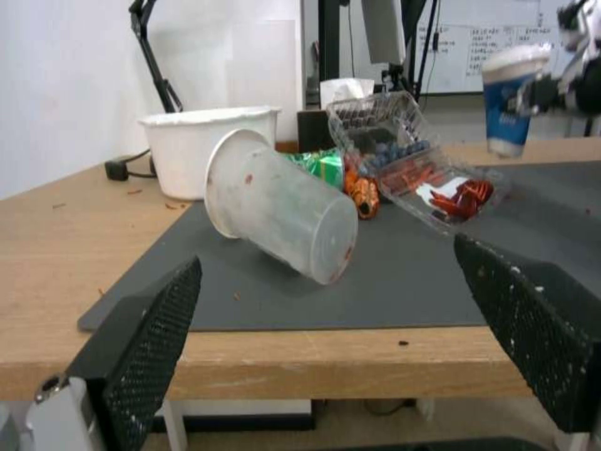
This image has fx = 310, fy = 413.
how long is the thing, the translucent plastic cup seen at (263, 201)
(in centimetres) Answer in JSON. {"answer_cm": 15.1}
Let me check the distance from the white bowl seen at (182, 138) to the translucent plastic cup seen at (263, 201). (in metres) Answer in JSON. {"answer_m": 0.221}
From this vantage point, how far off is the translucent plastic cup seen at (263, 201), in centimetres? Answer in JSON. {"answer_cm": 25.6}
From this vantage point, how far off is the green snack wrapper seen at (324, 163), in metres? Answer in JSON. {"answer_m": 0.399}
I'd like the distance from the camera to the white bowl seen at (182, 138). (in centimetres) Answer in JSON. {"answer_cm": 41.8}
